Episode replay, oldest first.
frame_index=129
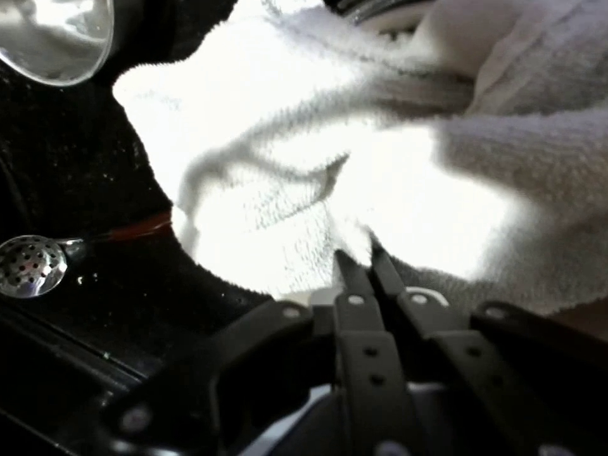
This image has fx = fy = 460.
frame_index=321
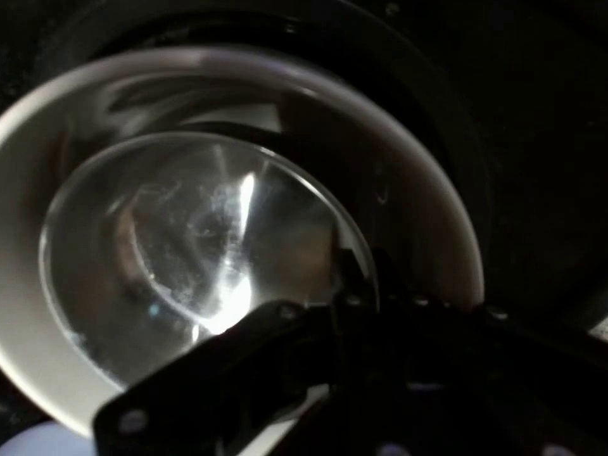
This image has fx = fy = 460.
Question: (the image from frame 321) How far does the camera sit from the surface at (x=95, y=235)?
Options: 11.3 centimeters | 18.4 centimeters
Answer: 18.4 centimeters

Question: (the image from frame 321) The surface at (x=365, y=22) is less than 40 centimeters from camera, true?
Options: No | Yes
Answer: Yes

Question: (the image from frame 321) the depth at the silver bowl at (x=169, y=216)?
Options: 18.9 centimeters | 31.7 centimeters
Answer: 18.9 centimeters

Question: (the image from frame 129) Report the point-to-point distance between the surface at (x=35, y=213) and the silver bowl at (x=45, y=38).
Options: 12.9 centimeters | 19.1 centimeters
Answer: 19.1 centimeters

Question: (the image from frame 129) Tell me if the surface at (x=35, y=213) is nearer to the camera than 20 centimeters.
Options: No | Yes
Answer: No

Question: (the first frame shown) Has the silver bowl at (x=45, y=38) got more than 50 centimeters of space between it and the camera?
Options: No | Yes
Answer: No

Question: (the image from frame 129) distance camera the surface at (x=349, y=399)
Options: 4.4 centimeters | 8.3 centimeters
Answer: 8.3 centimeters

